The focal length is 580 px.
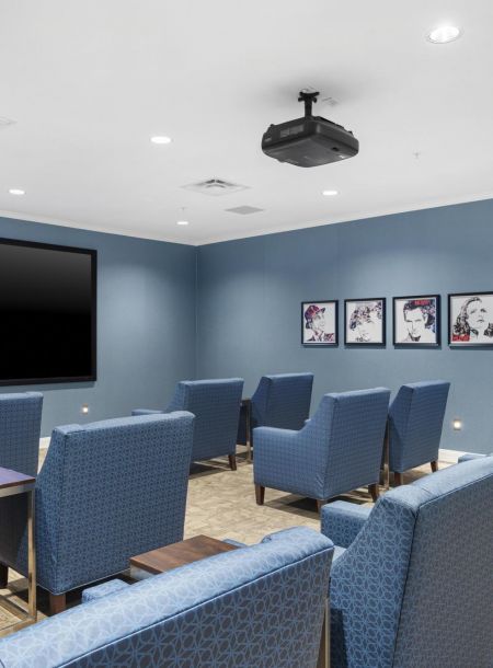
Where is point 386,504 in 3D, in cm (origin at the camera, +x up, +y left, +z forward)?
(-34, -28, 117)

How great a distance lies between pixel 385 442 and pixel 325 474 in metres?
0.87

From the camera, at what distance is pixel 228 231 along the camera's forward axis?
6.87m

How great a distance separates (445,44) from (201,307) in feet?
17.5

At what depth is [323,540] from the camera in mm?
988

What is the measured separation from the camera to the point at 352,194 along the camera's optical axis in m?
5.03

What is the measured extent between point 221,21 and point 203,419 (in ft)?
9.26

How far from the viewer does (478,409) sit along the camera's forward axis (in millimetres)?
5027

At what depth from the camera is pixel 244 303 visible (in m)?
6.97

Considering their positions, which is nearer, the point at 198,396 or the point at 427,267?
the point at 198,396

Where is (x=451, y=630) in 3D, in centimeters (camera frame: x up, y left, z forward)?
(-70, -48, 137)

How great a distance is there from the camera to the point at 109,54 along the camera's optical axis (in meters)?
2.51

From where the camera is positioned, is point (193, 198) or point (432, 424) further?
point (193, 198)

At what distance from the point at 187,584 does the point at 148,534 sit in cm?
165

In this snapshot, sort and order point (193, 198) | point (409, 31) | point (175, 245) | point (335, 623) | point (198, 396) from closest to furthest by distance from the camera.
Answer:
1. point (335, 623)
2. point (409, 31)
3. point (198, 396)
4. point (193, 198)
5. point (175, 245)

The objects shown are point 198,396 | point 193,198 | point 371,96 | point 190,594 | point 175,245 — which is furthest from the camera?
point 175,245

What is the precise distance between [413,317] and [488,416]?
1.10 m

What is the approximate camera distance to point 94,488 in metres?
2.15

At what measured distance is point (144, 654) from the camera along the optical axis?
0.73 m

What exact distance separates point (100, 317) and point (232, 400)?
8.44ft

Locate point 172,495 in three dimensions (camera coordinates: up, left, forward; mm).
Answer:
(-674, 308, 2428)

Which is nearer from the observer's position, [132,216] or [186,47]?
[186,47]

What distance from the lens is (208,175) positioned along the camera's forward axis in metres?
4.44
